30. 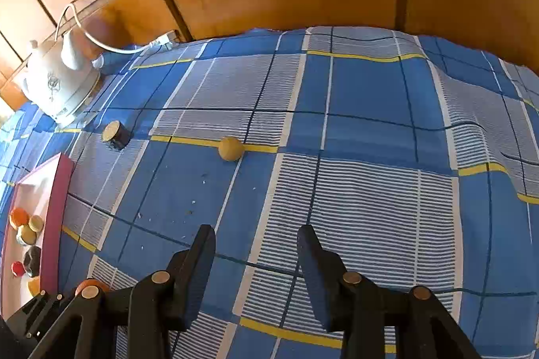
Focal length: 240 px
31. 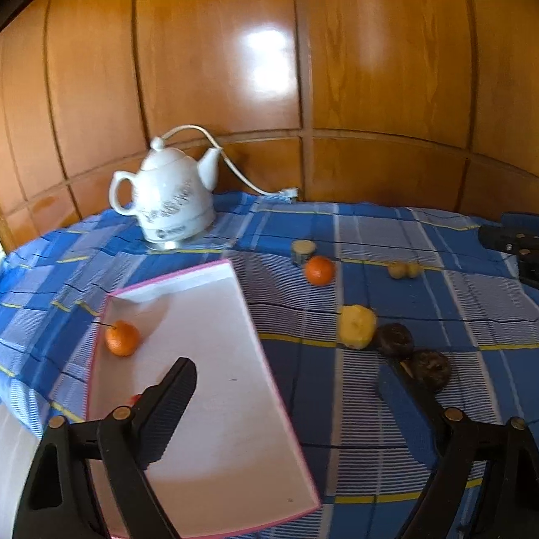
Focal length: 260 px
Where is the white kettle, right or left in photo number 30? Left
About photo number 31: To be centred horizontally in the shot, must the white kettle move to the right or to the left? Right
